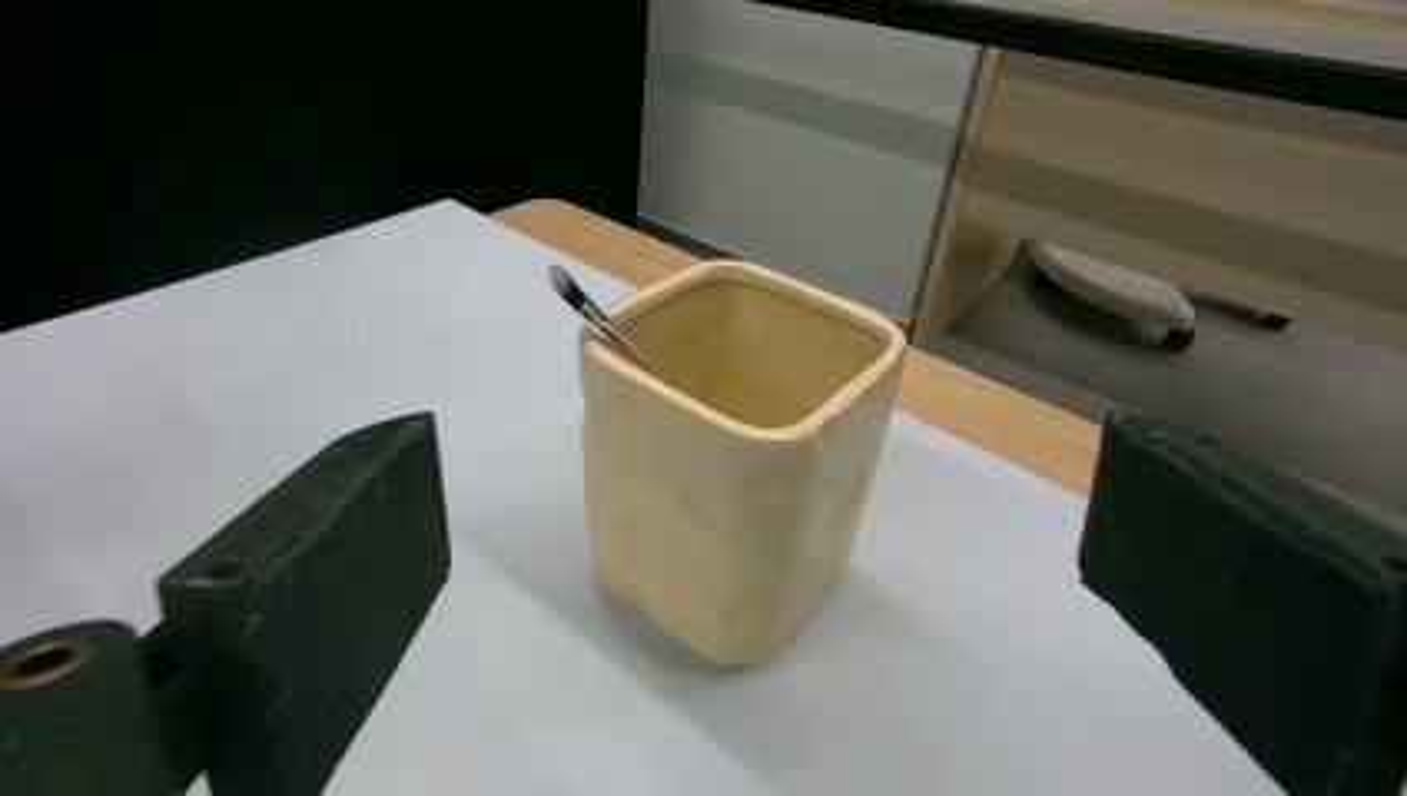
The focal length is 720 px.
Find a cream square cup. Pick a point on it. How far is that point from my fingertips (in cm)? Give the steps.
Where the fingertips would meet: pixel (759, 439), depth ≈ 11.2 cm
Cream square cup: pixel (731, 452), depth ≈ 18.6 cm
Forward = object depth - fingertip depth = 18.6 - 11.2 = 7.4 cm
Right of the fingertips ≈ -0.1 cm
Down from the fingertips ≈ 0.8 cm
Straight-line distance = √(forward² + right² + down²) = √(7.4² + (-0.1)² + 0.8²) = 7.4 cm
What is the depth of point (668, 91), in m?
1.614
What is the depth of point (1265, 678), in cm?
6.7
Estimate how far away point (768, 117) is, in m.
1.491
